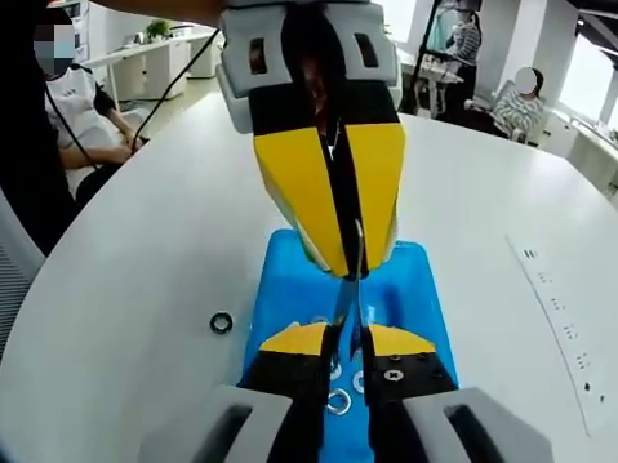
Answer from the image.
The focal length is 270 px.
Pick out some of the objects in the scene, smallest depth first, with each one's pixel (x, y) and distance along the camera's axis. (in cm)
- white desk: [435, 74], 183.3 cm
- green potted plant: [158, 30], 229.4 cm
- white desk: [145, 71], 236.1 cm

